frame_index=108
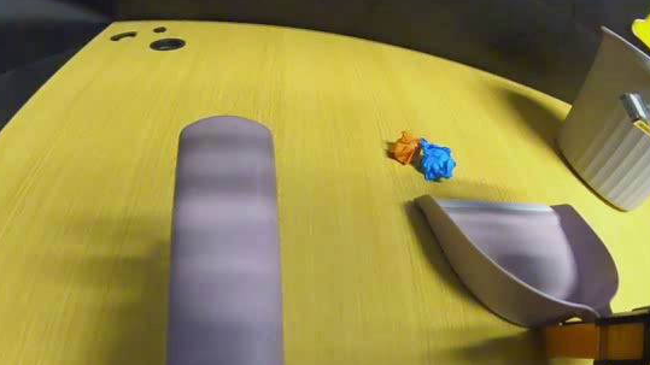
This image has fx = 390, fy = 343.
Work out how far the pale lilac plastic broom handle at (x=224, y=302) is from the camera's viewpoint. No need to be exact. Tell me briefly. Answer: Estimated at 100mm.
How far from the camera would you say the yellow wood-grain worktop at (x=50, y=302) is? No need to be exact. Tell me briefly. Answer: Approximately 201mm.
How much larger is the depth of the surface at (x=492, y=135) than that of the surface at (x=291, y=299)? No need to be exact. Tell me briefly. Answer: Around 262mm deeper.
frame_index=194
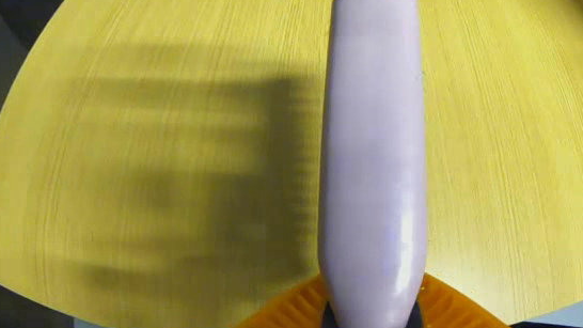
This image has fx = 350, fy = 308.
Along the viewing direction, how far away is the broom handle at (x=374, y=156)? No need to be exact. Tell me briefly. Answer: 107mm or so.
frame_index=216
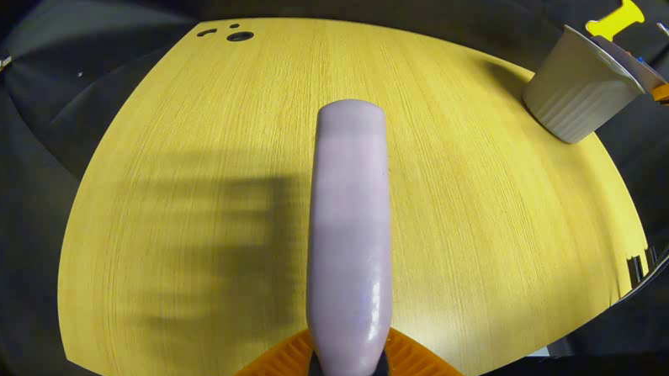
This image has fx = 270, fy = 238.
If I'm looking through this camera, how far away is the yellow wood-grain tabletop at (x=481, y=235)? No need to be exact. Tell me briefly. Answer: I'd estimate 254mm.
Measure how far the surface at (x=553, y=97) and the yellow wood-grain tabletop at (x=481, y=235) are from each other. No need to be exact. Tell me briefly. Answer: approx 349mm
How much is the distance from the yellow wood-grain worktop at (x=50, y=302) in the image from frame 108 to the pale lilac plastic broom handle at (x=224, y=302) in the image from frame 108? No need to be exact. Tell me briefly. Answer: About 194mm.
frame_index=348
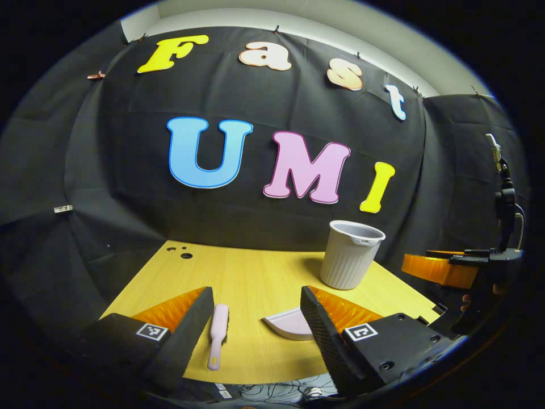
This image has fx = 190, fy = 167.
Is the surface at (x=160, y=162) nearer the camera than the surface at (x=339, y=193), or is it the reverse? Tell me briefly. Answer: The surface at (x=160, y=162) is the nearer one.
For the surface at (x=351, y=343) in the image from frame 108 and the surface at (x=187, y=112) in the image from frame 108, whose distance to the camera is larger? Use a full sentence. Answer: The surface at (x=187, y=112) in the image from frame 108 is more distant.
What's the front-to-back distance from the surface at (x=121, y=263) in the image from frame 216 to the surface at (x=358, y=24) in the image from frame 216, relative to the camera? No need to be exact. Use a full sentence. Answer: The surface at (x=358, y=24) in the image from frame 216 sits 312mm further back.
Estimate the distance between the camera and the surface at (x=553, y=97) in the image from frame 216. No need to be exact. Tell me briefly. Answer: It's about 338mm away.
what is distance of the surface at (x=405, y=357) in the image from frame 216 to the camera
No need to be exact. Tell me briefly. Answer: Approximately 93mm.
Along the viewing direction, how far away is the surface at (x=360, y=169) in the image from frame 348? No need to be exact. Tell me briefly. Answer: The depth is 674mm.
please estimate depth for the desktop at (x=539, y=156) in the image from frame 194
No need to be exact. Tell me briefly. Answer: Its depth is about 229mm.
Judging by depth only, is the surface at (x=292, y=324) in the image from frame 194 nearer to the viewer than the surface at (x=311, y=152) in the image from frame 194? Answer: Yes.
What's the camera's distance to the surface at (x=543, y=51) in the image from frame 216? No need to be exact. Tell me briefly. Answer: Looks like 505mm.
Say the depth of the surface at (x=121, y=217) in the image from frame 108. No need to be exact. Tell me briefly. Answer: 273mm, roughly.
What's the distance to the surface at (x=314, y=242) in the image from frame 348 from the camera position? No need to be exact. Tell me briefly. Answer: Somewhere near 772mm.
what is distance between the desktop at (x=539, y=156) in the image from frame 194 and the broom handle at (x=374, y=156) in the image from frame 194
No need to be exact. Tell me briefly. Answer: It comes to 215mm.
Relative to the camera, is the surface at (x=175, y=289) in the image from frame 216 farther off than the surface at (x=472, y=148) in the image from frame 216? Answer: No.
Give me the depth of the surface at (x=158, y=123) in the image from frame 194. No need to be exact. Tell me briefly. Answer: 226mm or so.
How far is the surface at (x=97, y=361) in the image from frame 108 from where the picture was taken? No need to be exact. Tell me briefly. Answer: 182mm.
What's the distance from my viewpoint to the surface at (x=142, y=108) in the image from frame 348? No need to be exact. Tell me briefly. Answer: 438mm or so.
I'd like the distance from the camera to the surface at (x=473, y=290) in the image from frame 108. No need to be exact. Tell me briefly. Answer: Around 288mm.
